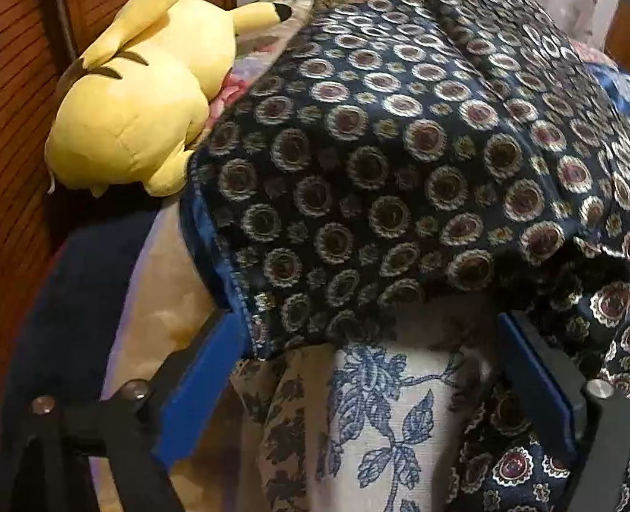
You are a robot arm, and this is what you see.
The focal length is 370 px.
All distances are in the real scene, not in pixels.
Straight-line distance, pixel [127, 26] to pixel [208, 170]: 48.5 cm.
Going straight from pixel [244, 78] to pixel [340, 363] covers 60.6 cm.
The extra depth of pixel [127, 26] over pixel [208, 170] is 28.0 cm.
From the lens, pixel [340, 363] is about 12.8 cm away.
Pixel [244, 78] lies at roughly 59.7 cm from the camera.
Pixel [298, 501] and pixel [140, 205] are 46.0 cm apart.
